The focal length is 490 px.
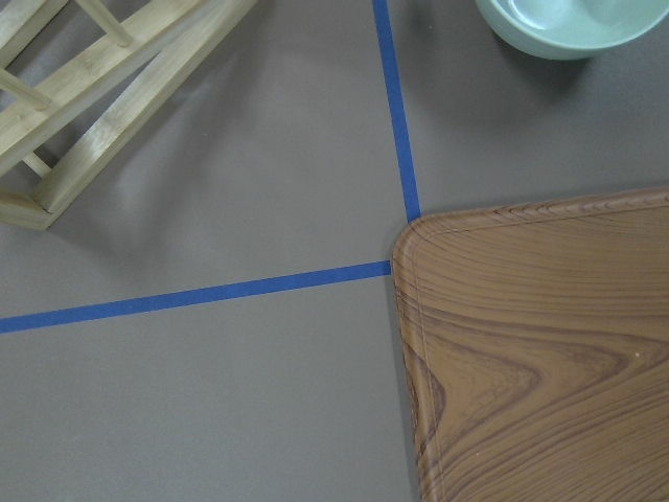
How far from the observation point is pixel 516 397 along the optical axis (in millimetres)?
322

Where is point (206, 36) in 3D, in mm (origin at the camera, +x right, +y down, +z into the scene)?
(-87, -148, 330)

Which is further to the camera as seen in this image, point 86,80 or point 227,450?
point 227,450

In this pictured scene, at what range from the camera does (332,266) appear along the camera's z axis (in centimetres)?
33.9

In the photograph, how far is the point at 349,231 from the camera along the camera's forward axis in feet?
1.116

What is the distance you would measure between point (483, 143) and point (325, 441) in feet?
0.767

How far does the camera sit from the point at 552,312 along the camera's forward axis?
0.324 meters

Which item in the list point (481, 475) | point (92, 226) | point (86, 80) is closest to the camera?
point (86, 80)

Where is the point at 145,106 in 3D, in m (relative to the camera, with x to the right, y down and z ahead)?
(-0.128, -0.100, 0.330)

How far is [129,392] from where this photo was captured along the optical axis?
1.100 feet

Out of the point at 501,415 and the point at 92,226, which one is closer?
the point at 501,415

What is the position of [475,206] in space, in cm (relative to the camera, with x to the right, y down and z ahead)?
(9.8, -3.3, 34.0)

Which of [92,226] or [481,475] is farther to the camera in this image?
[92,226]

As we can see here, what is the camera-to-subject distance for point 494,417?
32.1 cm

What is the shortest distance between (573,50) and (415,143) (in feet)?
0.363

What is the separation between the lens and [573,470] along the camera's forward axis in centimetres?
31.9

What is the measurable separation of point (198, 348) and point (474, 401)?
0.623 ft

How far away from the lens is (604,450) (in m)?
0.320

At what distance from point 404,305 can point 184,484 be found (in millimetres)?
193

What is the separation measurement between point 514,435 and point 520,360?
1.94 inches

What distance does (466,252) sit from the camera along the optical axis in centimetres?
32.7

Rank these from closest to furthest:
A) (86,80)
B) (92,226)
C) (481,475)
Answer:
(86,80), (481,475), (92,226)

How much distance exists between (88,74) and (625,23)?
0.332 m
